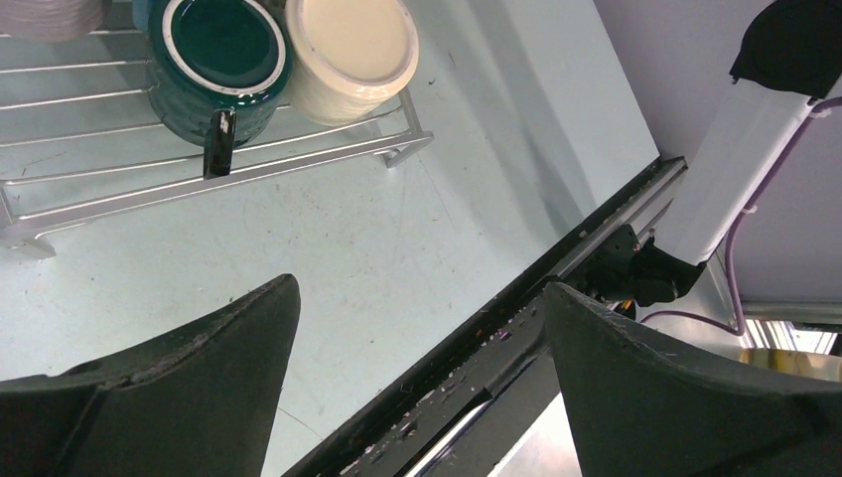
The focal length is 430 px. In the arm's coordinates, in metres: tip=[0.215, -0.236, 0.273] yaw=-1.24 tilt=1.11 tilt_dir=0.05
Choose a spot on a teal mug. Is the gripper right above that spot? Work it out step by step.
Teal mug: pixel (220, 49)
Spot straight below the gripper: (274, 301)
Error right in the picture ≈ -0.063 m
Error up in the picture ≈ 0.150 m
Picture right, in the arm's axes = (cos(yaw), sin(yaw)) = (cos(-1.24), sin(-1.24)) = (0.325, -0.946)
Picture up, in the arm's axes = (-sin(yaw), cos(yaw)) = (0.946, 0.325)
Move = error right * picture right + error up * picture up = -0.063 * (0.325, -0.946) + 0.150 * (0.946, 0.325) = (0.121, 0.108) m
Target = tip + move = (0.215, -0.236) + (0.121, 0.108) = (0.336, -0.128) m
Length of the move = sqrt(0.121^2 + 0.108^2) = 0.162 m
Lined up (within 0.02 m)? 0.162 >= 0.02, so no
